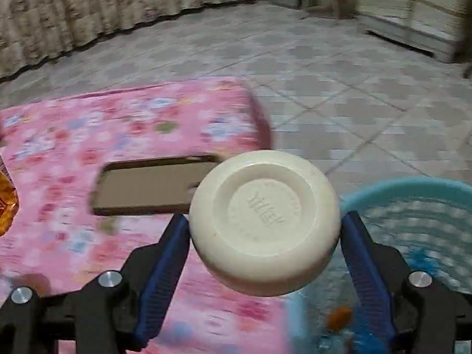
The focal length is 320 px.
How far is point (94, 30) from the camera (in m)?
2.145
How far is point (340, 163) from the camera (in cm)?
105.1
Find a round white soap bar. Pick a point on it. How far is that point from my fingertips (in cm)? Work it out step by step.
Where the fingertips would meet: at (266, 221), depth ≈ 12.9 cm
Round white soap bar: at (265, 221), depth ≈ 11.3 cm
Ahead = object depth - fingertip depth = 11.3 - 12.9 = -1.6 cm
Right of the fingertips ≈ -0.1 cm
Down from the fingertips ≈ -0.5 cm
Straight-line distance = √(ahead² + right² + down²) = √((-1.6)² + (-0.1)² + (-0.5)²) = 1.7 cm
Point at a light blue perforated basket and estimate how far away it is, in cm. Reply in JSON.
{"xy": [469, 244], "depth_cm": 27.7}
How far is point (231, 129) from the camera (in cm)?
40.4
